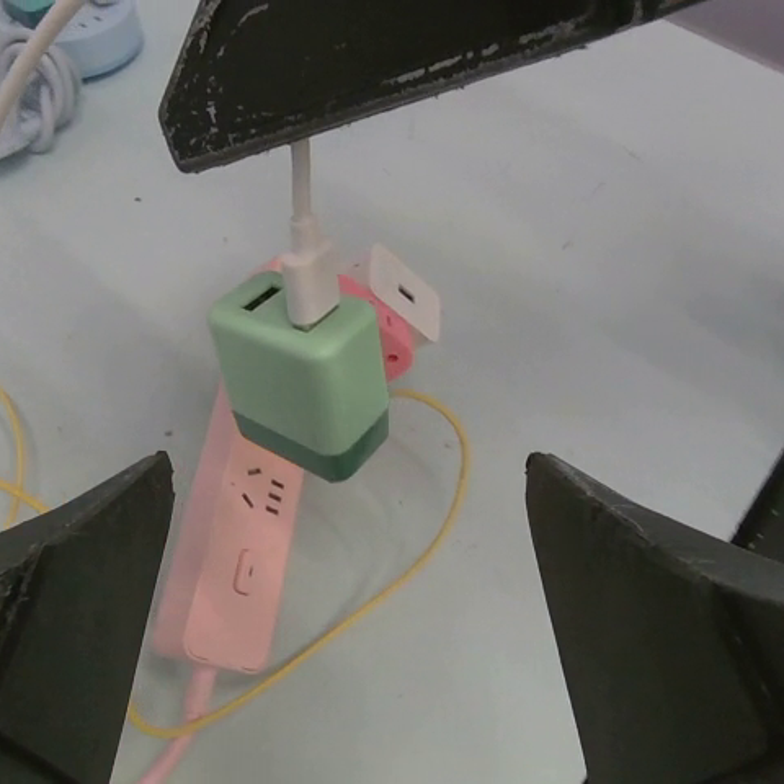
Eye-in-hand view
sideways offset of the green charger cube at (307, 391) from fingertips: left 0.008 m
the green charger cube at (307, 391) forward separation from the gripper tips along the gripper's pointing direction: 0.013 m
